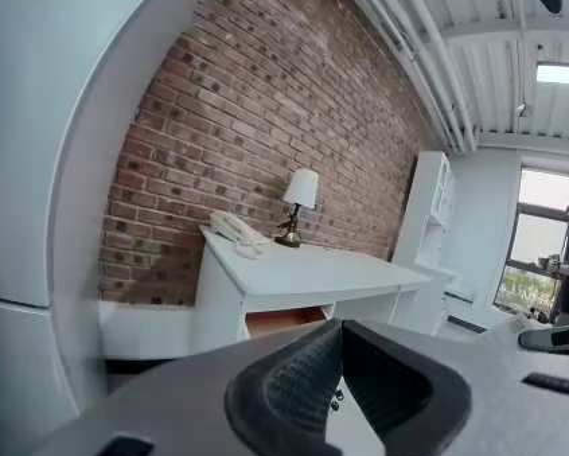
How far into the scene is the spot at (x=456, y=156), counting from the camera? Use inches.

Around 88.6 in.

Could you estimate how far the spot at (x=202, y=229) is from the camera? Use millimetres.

Around 825 mm.

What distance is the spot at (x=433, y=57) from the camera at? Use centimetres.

Around 111.9 cm.

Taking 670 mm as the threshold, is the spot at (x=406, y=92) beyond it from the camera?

Yes.

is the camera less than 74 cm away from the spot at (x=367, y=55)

No.

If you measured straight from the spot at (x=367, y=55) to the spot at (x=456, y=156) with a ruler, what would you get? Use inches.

Around 90.4 in.

